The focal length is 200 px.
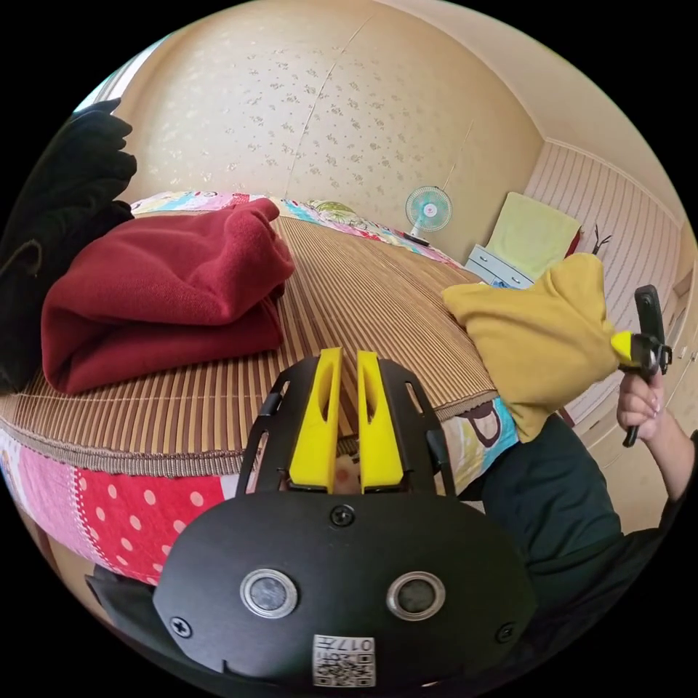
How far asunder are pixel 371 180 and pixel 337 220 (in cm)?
81.7

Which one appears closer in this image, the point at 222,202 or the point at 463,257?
the point at 222,202

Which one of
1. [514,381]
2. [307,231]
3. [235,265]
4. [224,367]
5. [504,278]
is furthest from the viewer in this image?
[504,278]

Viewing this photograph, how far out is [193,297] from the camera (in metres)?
0.12

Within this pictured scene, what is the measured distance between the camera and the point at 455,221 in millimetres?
2077

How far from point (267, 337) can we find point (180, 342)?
79mm

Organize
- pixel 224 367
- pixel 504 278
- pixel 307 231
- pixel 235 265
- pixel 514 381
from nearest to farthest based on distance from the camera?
pixel 235 265
pixel 224 367
pixel 514 381
pixel 307 231
pixel 504 278

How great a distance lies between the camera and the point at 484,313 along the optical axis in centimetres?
34.9

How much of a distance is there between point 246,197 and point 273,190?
1.060ft

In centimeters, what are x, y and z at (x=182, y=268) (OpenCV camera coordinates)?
(-14.1, -7.2, 12.4)

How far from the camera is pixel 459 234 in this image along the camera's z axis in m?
2.25

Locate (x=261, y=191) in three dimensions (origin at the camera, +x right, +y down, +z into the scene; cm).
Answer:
(-78.3, -140.0, 129.9)

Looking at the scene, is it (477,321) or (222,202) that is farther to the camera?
(222,202)

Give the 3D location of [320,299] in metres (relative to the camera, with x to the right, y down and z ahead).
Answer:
(-0.054, -0.093, 0.324)

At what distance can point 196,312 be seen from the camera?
0.12 m

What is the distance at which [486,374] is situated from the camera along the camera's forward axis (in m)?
0.33

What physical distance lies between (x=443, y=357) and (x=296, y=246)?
46.4cm

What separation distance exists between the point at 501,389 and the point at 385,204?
7.113 feet

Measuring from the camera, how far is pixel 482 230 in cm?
226.7

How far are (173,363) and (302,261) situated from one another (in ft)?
1.22

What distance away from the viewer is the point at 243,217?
0.10 metres

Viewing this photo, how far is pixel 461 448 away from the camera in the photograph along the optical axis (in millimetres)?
214

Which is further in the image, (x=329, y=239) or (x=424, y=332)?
(x=329, y=239)
